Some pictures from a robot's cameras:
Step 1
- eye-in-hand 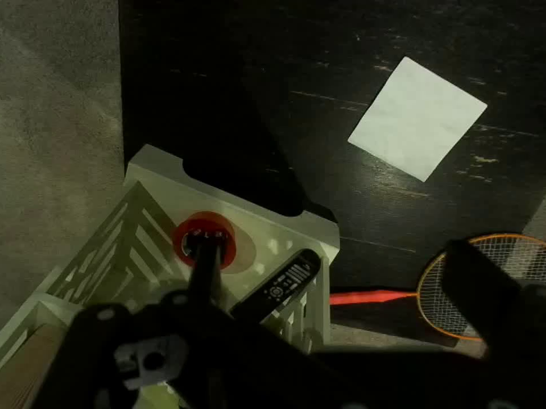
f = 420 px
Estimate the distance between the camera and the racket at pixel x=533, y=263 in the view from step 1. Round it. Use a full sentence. The racket at pixel x=533, y=263 in the view from step 1 lies at roughly 86 cm from the camera.
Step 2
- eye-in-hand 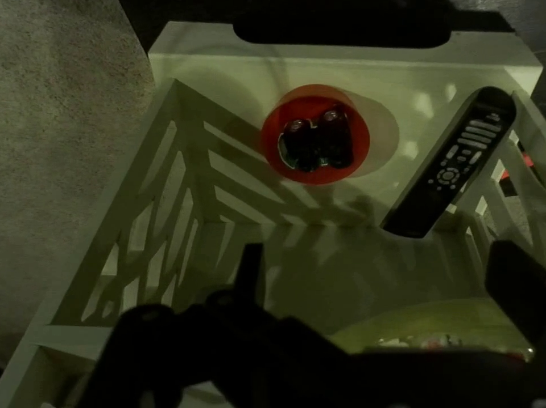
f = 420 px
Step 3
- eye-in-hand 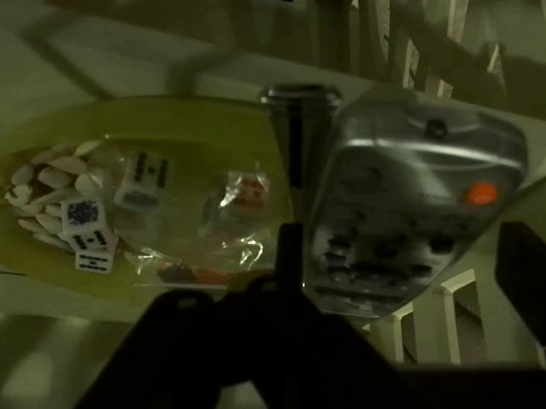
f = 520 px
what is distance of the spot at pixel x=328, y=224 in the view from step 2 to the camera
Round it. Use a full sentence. The camera is separated from the spot at pixel x=328, y=224 in the view from step 2 by 62 cm.
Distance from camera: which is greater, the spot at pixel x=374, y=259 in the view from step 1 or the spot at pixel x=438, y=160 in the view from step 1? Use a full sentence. Depth comparison of the spot at pixel x=374, y=259 in the view from step 1 and the spot at pixel x=438, y=160 in the view from step 1: the farther is the spot at pixel x=374, y=259 in the view from step 1.
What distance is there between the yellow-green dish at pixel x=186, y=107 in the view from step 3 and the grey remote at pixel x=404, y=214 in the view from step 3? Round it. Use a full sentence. The direct distance between the yellow-green dish at pixel x=186, y=107 in the view from step 3 and the grey remote at pixel x=404, y=214 in the view from step 3 works out to 7 cm.
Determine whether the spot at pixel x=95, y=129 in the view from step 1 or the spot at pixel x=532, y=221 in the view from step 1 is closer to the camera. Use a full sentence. Out of the spot at pixel x=95, y=129 in the view from step 1 and the spot at pixel x=532, y=221 in the view from step 1, closest to the camera is the spot at pixel x=532, y=221 in the view from step 1.
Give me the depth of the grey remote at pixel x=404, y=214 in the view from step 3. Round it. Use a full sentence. Measured from the camera, the grey remote at pixel x=404, y=214 in the view from step 3 is 13 cm away.
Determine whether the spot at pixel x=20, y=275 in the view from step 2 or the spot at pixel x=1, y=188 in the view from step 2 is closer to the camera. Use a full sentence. The spot at pixel x=20, y=275 in the view from step 2 and the spot at pixel x=1, y=188 in the view from step 2 differ in depth, and the closer of them is the spot at pixel x=1, y=188 in the view from step 2.
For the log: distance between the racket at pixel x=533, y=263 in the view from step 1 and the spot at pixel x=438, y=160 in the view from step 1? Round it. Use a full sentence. As the crow flies, the racket at pixel x=533, y=263 in the view from step 1 to the spot at pixel x=438, y=160 in the view from step 1 is 31 cm.
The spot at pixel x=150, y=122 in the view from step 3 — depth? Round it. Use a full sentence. The camera sees the spot at pixel x=150, y=122 in the view from step 3 at a depth of 16 cm.
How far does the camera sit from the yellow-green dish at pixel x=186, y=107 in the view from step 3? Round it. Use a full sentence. The camera is separated from the yellow-green dish at pixel x=186, y=107 in the view from step 3 by 16 cm.
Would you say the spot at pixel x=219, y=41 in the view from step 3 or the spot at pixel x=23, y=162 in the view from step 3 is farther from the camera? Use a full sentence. Depth comparison of the spot at pixel x=219, y=41 in the view from step 3 and the spot at pixel x=23, y=162 in the view from step 3: the farther is the spot at pixel x=219, y=41 in the view from step 3.
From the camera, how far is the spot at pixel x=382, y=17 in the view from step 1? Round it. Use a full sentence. The camera is separated from the spot at pixel x=382, y=17 in the view from step 1 by 65 cm.
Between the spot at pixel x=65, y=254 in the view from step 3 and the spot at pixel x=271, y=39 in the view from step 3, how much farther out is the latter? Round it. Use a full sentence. Along the optical axis, the spot at pixel x=271, y=39 in the view from step 3 is offset behind the spot at pixel x=65, y=254 in the view from step 3 by 23 cm.
